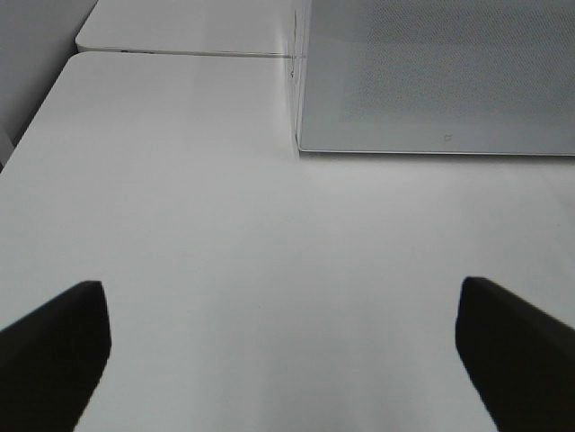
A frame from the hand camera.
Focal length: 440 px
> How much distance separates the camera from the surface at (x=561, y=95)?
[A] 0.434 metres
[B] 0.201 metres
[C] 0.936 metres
A
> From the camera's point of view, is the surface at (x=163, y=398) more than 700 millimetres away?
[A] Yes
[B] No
B
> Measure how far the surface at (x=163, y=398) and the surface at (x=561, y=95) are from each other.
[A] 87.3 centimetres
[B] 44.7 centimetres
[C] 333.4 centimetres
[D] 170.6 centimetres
B
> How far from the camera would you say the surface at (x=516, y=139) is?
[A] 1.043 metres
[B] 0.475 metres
B
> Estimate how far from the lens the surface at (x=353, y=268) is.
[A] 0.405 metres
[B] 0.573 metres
A
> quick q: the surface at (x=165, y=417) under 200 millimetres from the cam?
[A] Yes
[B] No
B
